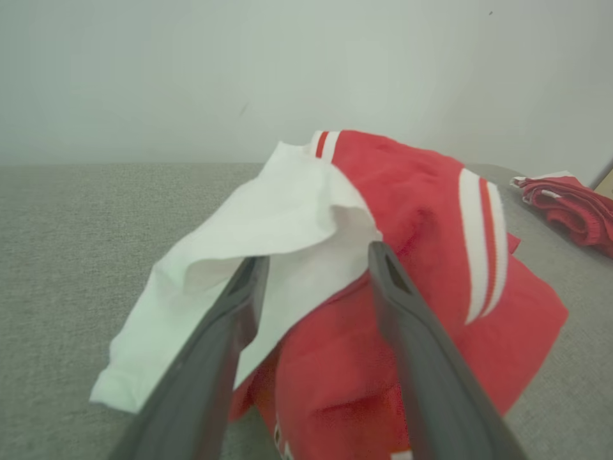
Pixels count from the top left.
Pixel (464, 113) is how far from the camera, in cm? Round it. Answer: 60cm.
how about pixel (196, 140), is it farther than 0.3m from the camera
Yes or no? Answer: Yes.
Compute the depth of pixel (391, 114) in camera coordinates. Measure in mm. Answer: 538mm.
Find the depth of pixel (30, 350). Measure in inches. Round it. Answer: 5in.
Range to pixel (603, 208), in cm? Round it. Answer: 31cm.
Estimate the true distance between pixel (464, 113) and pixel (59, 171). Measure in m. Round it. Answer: 0.64m.
